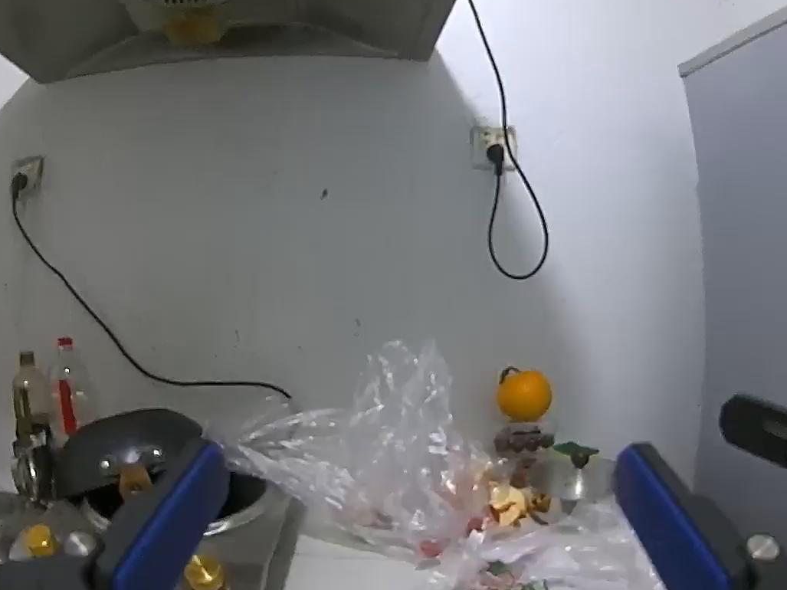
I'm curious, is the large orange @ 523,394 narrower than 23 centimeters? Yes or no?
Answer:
Yes
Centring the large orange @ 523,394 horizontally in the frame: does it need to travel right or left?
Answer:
left
